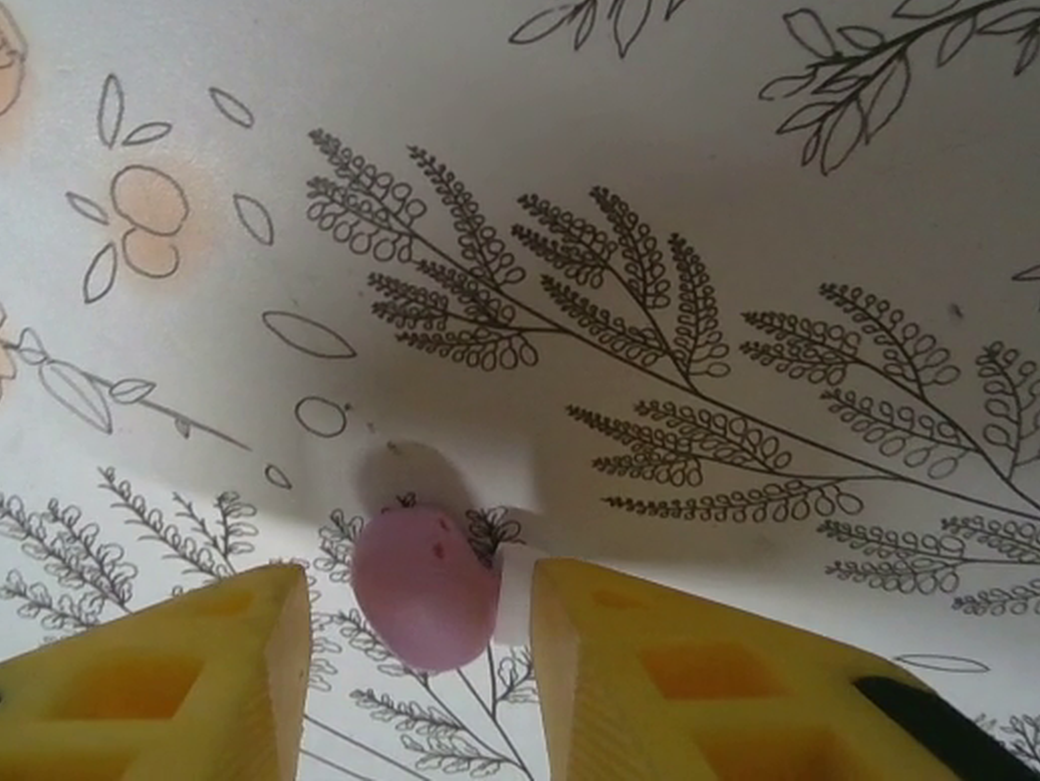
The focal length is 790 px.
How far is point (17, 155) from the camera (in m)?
0.086
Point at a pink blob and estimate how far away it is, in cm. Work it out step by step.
Pixel: (426, 591)
Endpoints: (369, 520), (477, 655)
Size in the image = sqrt((477 - 369)^2 + (655 - 520)^2) = 173 px
Real size ≈ 2.1 cm
Distance = focal length * real size / size in the image = 790 * 2.1 / 173 = 9.6 cm
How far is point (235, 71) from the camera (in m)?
0.079
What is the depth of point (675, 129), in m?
0.075
